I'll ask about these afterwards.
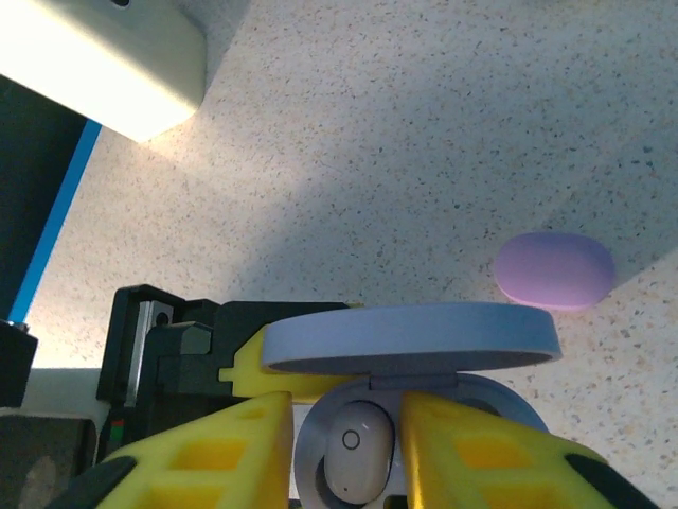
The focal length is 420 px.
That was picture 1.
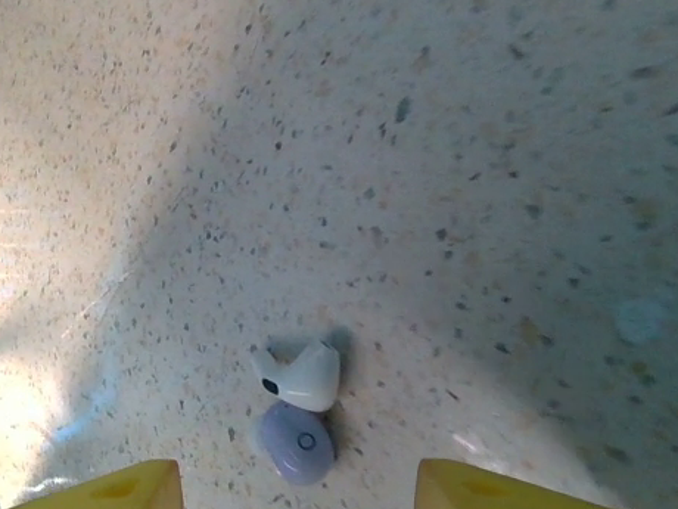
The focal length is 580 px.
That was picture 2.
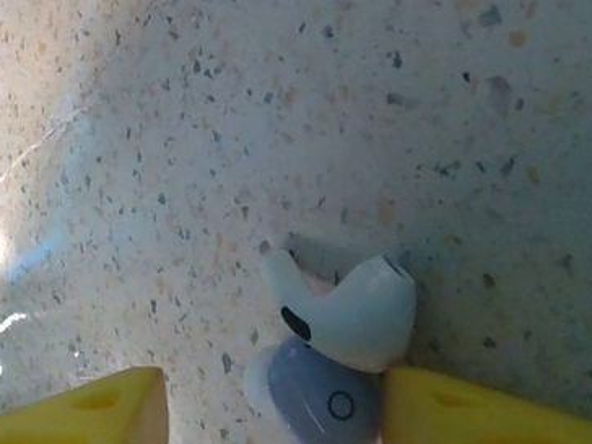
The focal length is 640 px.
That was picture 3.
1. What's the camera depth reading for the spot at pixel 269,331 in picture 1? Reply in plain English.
Looks like 3.3 in.
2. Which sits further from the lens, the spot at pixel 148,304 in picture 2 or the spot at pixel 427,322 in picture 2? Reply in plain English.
The spot at pixel 148,304 in picture 2 is farther.
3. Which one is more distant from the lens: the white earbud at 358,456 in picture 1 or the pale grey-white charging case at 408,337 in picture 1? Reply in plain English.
The white earbud, it's more distant.
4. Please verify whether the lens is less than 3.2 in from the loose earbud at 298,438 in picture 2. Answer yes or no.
no
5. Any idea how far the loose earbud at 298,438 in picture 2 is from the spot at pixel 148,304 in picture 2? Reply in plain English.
3.7 in or so.
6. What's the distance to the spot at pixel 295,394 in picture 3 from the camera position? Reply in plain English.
3.9 in or so.
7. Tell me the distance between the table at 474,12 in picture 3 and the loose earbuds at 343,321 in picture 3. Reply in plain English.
Somewhere around 1.8 in.
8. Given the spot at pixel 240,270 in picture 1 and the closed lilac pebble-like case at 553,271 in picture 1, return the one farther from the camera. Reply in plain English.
The spot at pixel 240,270 in picture 1 is farther.
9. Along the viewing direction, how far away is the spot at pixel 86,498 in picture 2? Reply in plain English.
Approximately 2.8 in.
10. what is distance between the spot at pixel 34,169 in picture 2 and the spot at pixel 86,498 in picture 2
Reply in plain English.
Close to 10.1 in.
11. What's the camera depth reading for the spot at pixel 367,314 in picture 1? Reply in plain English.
I'd estimate 2.8 in.
